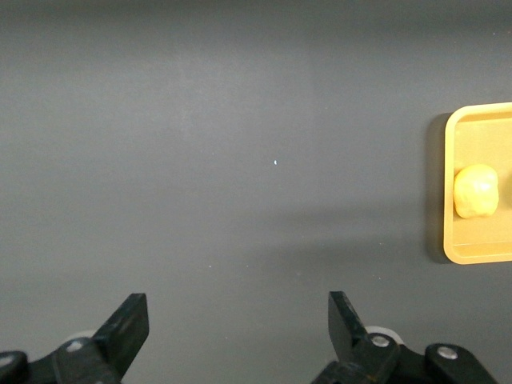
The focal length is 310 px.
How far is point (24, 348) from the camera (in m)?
0.59
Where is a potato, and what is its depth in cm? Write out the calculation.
Position in the image: (477, 190)
Endpoints: (476, 164), (476, 217)
Apparent size = 217 - 164 = 53 px
True size ~ 8.6 cm
Depth = focal length * true size / apparent size = 310 * 8.6 / 53 = 50.3 cm
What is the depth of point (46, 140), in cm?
52.5
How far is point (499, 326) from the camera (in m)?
0.57
